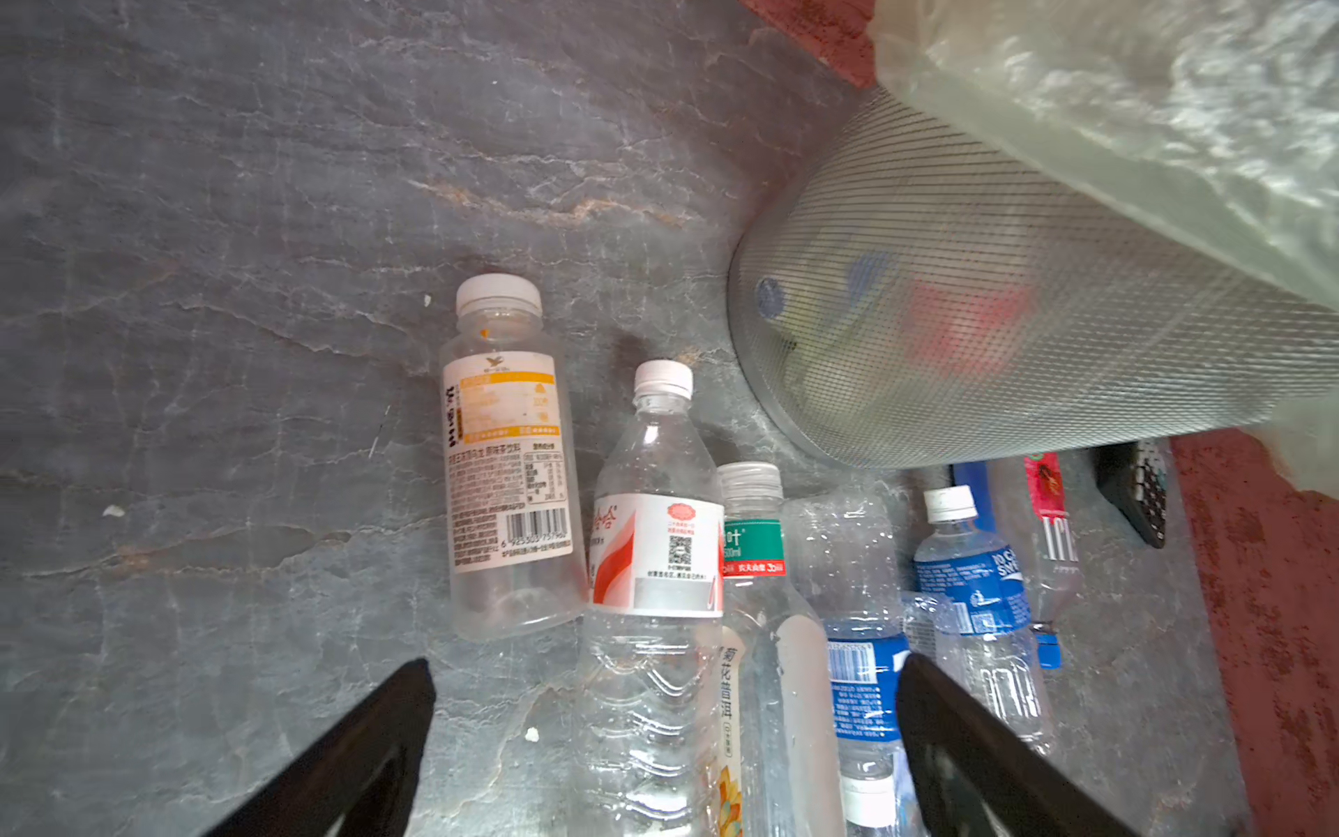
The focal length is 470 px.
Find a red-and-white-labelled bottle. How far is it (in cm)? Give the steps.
Position in the image: (655, 551)
Edge pixels: (591, 597), (722, 601)
Apparent size = sqrt((722 - 591)^2 + (601 - 597)^2) = 131 px
Real size ≈ 6.0 cm
Depth = focal length * real size / apparent size = 470 * 6.0 / 131 = 21.5 cm
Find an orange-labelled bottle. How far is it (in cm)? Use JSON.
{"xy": [508, 465], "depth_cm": 19.3}
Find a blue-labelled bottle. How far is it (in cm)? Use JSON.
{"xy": [969, 580], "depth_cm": 31.3}
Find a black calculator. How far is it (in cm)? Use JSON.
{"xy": [1133, 500], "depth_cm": 49.2}
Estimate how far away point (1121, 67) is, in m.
0.11
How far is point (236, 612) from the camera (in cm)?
18.8
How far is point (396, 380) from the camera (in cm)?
23.4
